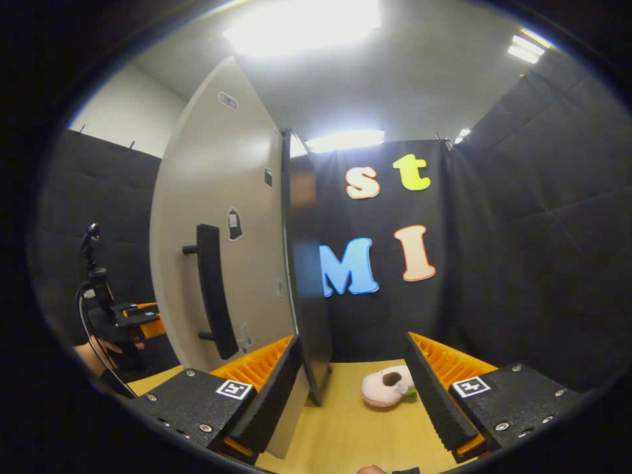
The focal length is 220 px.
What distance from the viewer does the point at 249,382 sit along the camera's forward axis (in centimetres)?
7.4

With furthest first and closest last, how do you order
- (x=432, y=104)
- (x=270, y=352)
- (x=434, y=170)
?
(x=432, y=104)
(x=434, y=170)
(x=270, y=352)

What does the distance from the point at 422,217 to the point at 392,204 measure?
176 millimetres

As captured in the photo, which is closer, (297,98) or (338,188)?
(338,188)

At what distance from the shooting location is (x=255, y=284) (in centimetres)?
31.7

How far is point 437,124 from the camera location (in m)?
2.094

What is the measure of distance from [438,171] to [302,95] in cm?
186.0

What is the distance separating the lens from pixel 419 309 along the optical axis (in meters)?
0.852

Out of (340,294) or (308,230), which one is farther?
(340,294)

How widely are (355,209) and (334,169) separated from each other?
1.081 ft

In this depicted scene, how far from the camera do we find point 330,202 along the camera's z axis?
1.112m

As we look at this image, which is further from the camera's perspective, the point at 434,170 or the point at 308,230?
the point at 434,170

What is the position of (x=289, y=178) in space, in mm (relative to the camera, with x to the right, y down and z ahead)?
(-66, -158, 491)

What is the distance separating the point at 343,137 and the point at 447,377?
2.844 meters

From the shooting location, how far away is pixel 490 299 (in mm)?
615

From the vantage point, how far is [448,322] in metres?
0.787

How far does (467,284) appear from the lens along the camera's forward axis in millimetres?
771

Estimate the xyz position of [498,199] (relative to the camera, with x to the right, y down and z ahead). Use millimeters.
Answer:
(763, -192, 637)

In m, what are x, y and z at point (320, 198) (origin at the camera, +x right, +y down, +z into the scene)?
(0.023, -0.237, 1.132)

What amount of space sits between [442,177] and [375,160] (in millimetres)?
408

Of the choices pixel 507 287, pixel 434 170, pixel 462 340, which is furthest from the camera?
pixel 434 170

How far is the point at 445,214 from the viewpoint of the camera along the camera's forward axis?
938 millimetres

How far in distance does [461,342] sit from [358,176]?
3.770ft
